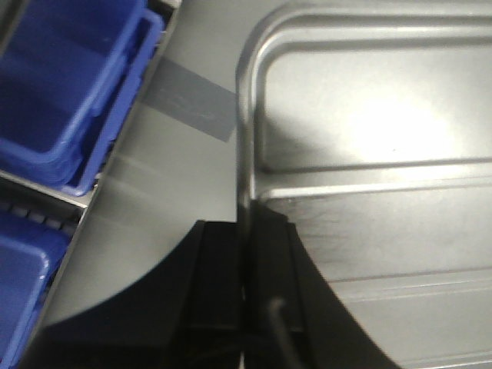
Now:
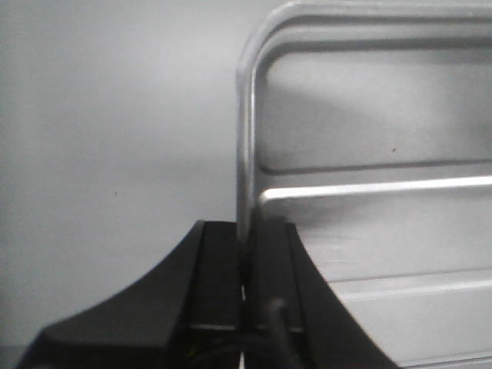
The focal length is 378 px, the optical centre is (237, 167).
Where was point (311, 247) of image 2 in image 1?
[312, 246]
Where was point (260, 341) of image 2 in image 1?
on the gripper
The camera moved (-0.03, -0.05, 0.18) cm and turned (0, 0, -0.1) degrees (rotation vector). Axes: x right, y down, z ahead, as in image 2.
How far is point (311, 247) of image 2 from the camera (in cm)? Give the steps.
In image 1: (312, 246)
Lens distortion: small
Corrected for the turn = (312, 246) rotated by (0, 0, 0.1) degrees = (312, 246)
Disparity in x = 312 - 311 = 1 px, too small to triangulate
Depth by eye ~ 16.3 cm
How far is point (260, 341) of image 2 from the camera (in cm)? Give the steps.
In image 1: it moves with the camera, so can't triangulate
Depth by eye ~ 7.5 cm
